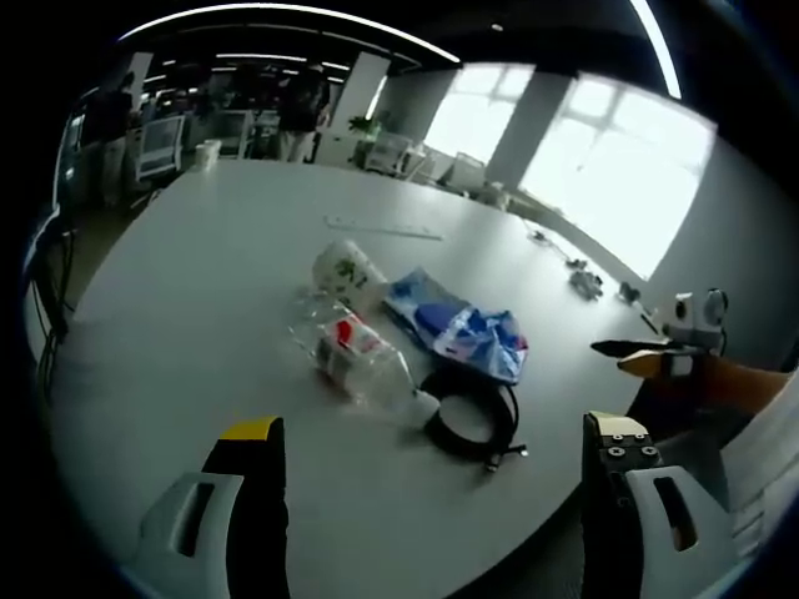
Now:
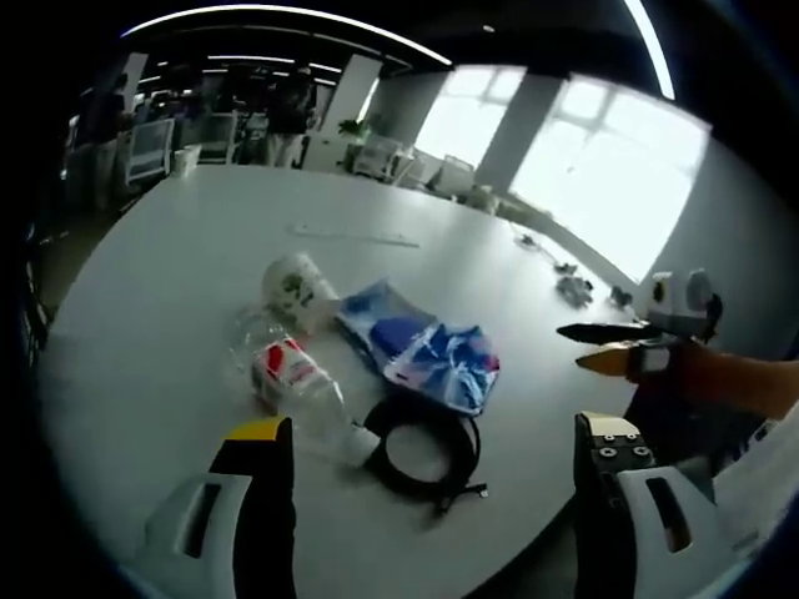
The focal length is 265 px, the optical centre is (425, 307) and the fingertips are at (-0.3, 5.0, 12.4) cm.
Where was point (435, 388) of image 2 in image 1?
[481, 360]
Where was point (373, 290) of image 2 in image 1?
[412, 277]
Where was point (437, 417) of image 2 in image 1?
[480, 388]
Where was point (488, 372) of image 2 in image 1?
[518, 350]
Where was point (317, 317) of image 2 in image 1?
[369, 299]
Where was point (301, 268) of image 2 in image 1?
[352, 255]
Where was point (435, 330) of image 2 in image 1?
[470, 313]
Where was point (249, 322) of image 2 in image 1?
[310, 301]
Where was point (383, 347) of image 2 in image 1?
[427, 327]
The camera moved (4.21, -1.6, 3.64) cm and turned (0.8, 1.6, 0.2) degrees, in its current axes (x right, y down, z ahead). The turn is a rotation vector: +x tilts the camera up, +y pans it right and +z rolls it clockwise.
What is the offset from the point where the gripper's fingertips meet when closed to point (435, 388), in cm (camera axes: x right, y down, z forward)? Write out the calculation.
Match in image 1: (481, 360)
Lens distortion: small
Corrected for the turn = (481, 360) rotated by (-0.8, -1.6, -0.2) degrees = (474, 363)
Disparity in x = 474 − 435 = 39 px
Pixels from centre = 474 − 425 = 49 px
Depth = (focal length × move right − pixels from centre × move ahead) / disparity = (265 × 4.21 − 49 × 3.64) / 39 = (1115.65 − 178.36) / 39 = 937.29 / 39 = 24.0 cm
Right of the camera ≈ 1.0 cm
Down from the camera ≈ 7.5 cm
From the fingertips = (right, down, depth) − fingertips = (1.0, 7.5, 24.0) − (-0.3, 5.0, 12.4) = (1.3, 2.5, 11.6) cm
If I closed now, would that point be between the fingertips? no
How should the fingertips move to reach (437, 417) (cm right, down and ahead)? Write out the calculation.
Match in image 1: (480, 388)
Lens distortion: small
Corrected for the turn = (480, 388) rotated by (-0.8, -1.6, -0.2) degrees = (473, 391)
Disparity in x = 473 − 437 = 36 px
Pixels from centre = 473 − 425 = 48 px
Depth = (focal length × move right − pixels from centre × move ahead) / disparity = (265 × 4.21 − 48 × 3.64) / 36 = (1115.65 − 174.72) / 36 = 940.93 / 36 = 26.1 cm
Right of the camera ≈ 1.3 cm
Down from the camera ≈ 11.6 cm
From the fingertips = (right, down, depth) − fingertips = (1.3, 11.6, 26.1) − (-0.3, 5.0, 12.4) = (1.6, 6.6, 13.7) cm
If I closed now, would that point be between the fingertips? no
